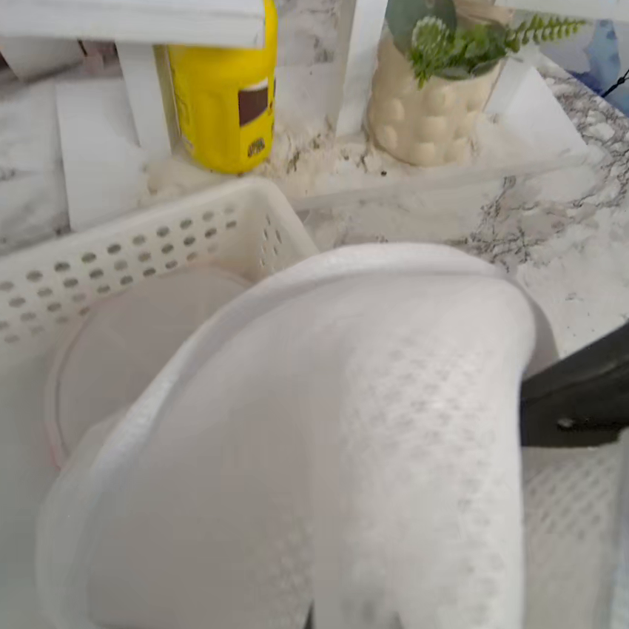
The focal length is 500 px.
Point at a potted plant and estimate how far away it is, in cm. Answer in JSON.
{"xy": [439, 50], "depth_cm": 34.5}
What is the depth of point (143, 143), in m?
0.38
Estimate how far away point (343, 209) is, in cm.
42.6
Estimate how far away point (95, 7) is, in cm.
24.6
